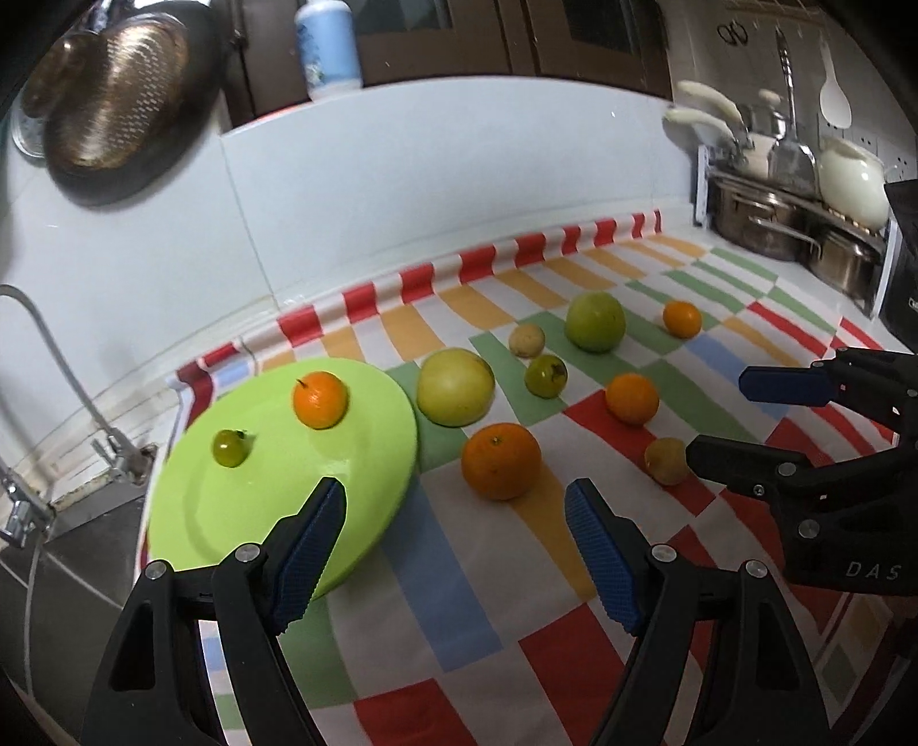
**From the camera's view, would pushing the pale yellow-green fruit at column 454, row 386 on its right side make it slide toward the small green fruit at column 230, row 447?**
yes

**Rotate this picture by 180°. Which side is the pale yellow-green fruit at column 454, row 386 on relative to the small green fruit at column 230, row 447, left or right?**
left

